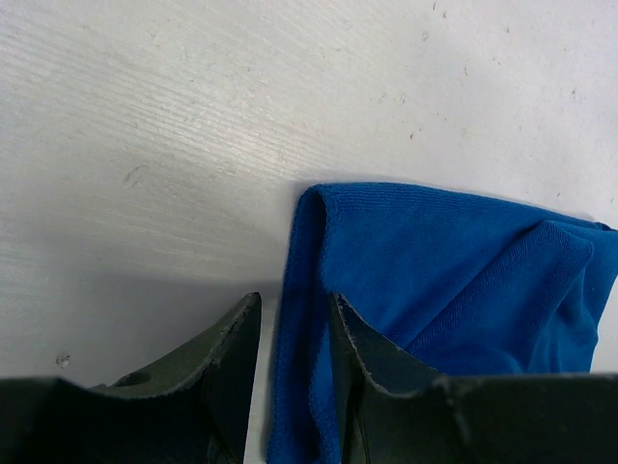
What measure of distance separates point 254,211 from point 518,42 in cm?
18.3

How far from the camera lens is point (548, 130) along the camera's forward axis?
0.813 feet

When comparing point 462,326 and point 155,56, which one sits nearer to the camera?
point 155,56

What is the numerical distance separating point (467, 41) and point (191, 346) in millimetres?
191

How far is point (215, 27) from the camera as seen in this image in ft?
0.400

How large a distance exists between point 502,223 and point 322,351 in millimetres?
133

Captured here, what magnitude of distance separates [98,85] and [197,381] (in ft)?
0.296

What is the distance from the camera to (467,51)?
0.622 feet

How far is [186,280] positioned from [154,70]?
0.229 feet

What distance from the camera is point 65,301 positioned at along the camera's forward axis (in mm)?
114

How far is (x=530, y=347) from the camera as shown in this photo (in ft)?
0.810

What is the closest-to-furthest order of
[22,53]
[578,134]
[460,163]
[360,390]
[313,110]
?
[360,390] → [22,53] → [313,110] → [460,163] → [578,134]

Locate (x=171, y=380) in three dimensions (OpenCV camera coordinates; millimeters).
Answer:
(-27, 27, 69)

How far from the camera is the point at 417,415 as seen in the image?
41 mm

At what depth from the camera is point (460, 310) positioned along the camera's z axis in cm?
21.5

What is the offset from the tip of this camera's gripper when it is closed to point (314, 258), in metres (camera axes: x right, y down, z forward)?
(0.008, -0.015, 0.008)

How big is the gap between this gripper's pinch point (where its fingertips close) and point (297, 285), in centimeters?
0.8

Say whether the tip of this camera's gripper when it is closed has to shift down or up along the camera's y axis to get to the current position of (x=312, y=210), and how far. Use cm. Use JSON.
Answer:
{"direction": "up", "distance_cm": 3.4}

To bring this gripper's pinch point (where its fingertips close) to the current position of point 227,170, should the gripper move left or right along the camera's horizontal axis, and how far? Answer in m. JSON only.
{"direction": "left", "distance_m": 0.023}

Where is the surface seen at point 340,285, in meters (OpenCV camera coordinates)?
(0.011, 0.022, 0.163)

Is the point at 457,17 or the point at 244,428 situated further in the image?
the point at 457,17

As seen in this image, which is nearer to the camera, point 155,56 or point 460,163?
point 155,56

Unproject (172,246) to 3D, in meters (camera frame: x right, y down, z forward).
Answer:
(-0.049, 0.004, 0.129)

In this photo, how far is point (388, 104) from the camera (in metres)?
0.168

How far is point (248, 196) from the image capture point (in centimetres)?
14.0

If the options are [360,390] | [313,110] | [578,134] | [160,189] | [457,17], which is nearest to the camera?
[360,390]

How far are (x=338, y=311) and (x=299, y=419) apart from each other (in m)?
0.079
